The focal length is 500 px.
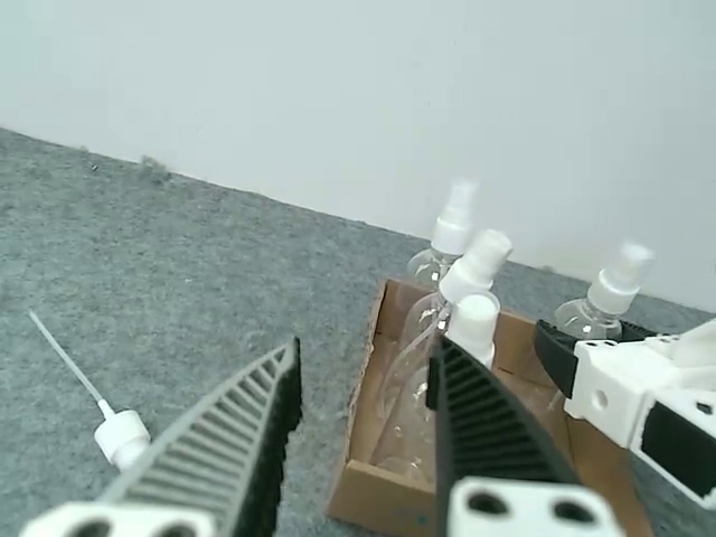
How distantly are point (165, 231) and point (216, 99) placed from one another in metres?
0.129

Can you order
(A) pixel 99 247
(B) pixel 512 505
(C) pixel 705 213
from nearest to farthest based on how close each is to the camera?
(B) pixel 512 505, (A) pixel 99 247, (C) pixel 705 213

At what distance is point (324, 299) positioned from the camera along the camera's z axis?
0.405 metres

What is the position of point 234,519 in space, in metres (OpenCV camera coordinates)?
(-0.018, 0.037, 0.075)

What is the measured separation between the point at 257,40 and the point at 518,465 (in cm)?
41.7

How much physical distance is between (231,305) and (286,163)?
173mm

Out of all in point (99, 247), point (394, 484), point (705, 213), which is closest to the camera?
point (394, 484)

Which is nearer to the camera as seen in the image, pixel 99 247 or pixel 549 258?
pixel 99 247

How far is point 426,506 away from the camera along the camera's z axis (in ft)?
0.781

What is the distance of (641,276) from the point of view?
275mm

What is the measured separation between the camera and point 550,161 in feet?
1.510

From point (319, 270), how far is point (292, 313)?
2.48 inches

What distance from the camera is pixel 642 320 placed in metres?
0.495

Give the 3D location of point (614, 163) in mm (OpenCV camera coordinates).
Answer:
(234, -96, 456)

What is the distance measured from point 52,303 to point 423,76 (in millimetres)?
331

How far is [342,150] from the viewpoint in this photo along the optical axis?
18.58 inches

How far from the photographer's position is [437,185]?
1.590 ft

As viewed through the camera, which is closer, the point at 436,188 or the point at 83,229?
the point at 83,229

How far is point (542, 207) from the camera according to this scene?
48.8cm

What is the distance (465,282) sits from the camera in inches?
9.90

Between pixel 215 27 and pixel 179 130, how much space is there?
0.102m

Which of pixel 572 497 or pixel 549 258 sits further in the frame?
pixel 549 258

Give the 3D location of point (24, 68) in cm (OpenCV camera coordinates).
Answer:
(-29.9, -18.2, 45.3)
